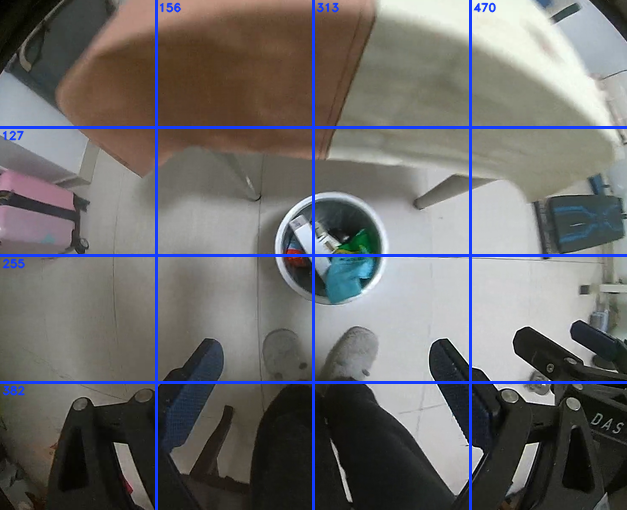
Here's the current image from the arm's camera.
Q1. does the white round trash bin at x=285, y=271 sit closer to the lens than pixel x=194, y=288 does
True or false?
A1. true

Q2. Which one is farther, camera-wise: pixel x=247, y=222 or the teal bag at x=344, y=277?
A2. pixel x=247, y=222

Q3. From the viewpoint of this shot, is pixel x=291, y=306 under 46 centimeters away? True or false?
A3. false

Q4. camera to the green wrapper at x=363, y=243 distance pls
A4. about 62.6 centimeters

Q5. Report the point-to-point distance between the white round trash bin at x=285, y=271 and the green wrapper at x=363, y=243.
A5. about 20.0 centimeters

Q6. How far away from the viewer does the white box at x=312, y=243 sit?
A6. about 59.7 centimeters

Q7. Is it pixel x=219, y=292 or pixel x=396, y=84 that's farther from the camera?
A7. pixel x=219, y=292

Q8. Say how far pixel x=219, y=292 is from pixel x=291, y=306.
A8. about 23.8 centimeters

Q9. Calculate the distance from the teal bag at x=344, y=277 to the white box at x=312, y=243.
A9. about 11.0 centimeters

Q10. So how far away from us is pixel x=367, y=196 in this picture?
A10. about 85.9 centimeters

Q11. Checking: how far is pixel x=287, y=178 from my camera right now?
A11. about 84.5 centimeters

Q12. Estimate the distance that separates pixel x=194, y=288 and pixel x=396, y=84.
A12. about 80.0 centimeters

